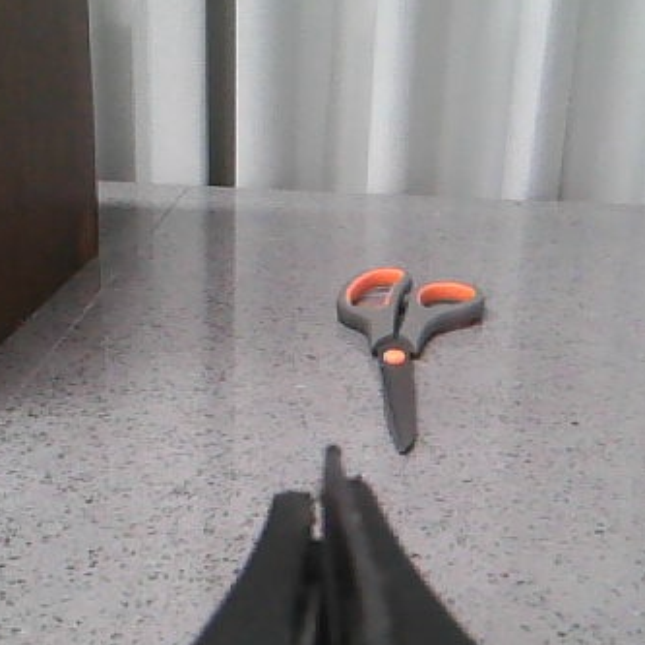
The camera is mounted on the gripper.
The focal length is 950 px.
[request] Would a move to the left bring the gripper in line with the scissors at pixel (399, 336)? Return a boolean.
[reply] false
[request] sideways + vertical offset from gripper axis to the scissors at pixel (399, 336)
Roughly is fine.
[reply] right by 4 cm, down by 11 cm
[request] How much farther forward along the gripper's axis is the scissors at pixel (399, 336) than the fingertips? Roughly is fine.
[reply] 33 cm
